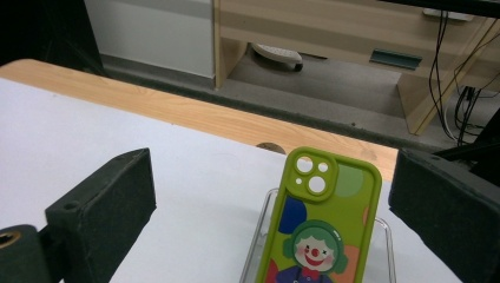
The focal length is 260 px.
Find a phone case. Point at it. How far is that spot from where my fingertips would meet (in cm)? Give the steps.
Where the fingertips would meet: at (269, 156), depth ~ 11.2 cm
Phone case: at (328, 192), depth ~ 20.1 cm
Ahead = object depth - fingertip depth = 20.1 - 11.2 = 8.9 cm
Right of the fingertips ~ 5.3 cm
Down from the fingertips ~ 3.4 cm
Total distance = sqrt(ahead**2 + right**2 + down**2) = sqrt(8.9**2 + 5.3**2 + 3.4**2) = 10.9 cm
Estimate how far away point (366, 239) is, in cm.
19.2
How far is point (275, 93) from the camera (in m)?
1.629
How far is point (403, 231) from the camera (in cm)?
27.9
